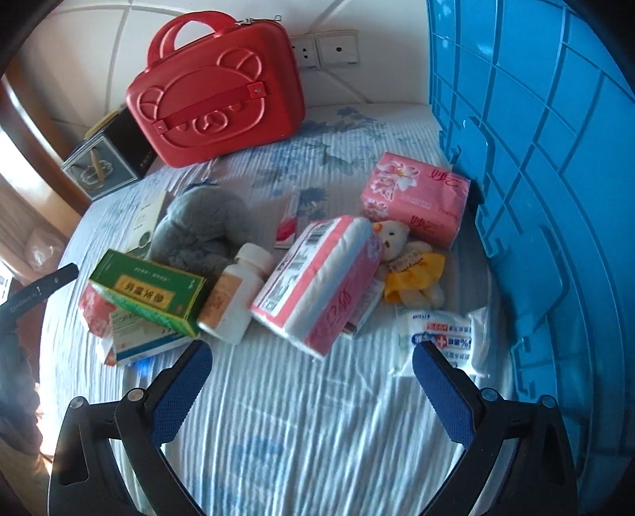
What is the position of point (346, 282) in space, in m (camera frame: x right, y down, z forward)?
(0.025, 0.014, 0.194)

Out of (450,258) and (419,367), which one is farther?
(450,258)

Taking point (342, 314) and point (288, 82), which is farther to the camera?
point (288, 82)

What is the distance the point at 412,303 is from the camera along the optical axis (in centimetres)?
22.8

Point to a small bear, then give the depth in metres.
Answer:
[412, 266], 0.233 metres

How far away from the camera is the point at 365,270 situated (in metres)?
0.21

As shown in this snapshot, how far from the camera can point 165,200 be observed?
0.33m

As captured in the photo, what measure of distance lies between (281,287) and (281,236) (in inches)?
4.68

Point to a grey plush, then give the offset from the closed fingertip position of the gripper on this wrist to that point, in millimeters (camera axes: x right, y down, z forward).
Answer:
(198,230), offset (-127, -75, 113)

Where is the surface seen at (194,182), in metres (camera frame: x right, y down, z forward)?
(-0.215, -0.149, 0.383)

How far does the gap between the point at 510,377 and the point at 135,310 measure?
1.375 feet

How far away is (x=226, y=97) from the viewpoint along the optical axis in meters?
0.28

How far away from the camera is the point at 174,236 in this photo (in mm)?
232

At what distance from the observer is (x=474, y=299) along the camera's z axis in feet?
0.75

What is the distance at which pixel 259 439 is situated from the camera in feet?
0.64

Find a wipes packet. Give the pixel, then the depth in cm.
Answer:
(441, 337), 19.7 cm

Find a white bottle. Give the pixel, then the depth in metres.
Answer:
(234, 293), 0.225 metres

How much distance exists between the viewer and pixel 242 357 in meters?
0.24

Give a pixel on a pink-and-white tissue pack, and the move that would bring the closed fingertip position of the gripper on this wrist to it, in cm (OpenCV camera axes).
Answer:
(321, 282), offset (0.4, -2.4, 5.5)

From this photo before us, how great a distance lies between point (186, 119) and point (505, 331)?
0.53 m

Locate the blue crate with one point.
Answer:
(556,158)

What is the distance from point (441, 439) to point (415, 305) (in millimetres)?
144

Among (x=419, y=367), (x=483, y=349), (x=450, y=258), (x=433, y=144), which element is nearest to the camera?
(x=419, y=367)
